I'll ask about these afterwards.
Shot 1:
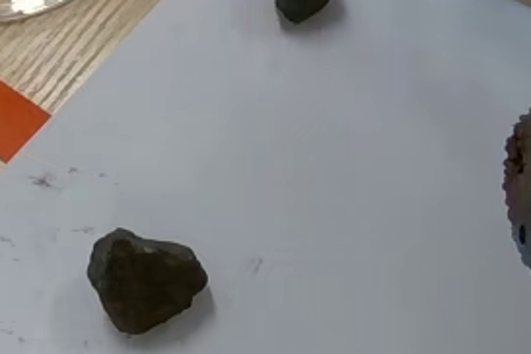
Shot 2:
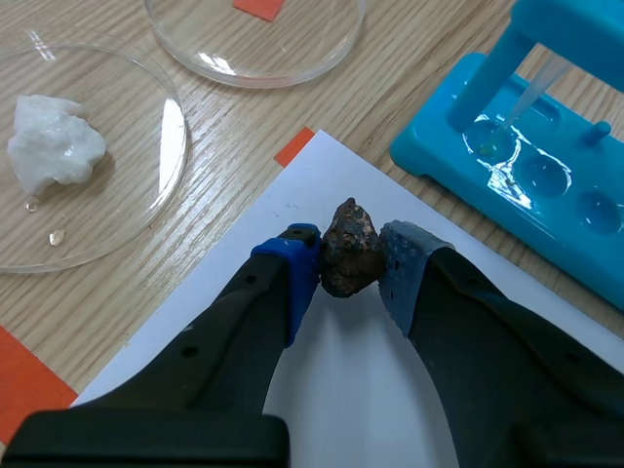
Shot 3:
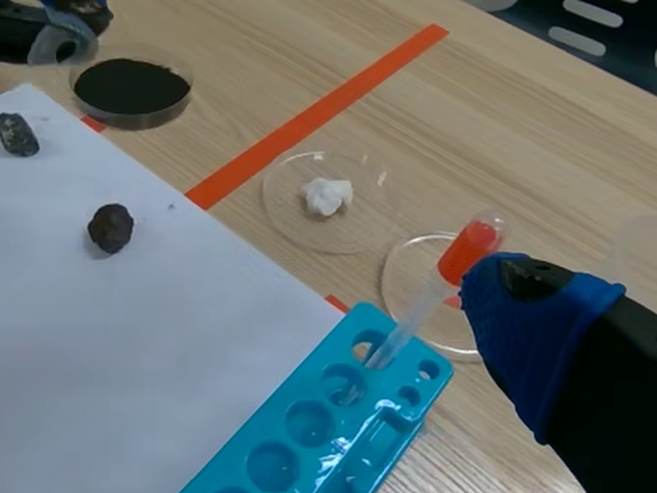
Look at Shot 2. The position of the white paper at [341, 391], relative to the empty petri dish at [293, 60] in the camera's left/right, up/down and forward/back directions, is 17 mm to the right, 119 mm down and 41 mm back.
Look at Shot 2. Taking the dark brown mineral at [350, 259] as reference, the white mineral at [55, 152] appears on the left side in the photo.
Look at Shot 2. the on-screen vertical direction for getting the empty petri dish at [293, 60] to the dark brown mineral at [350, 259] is down
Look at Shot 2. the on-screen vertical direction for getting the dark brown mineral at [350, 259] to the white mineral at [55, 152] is up
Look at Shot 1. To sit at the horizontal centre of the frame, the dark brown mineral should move right.
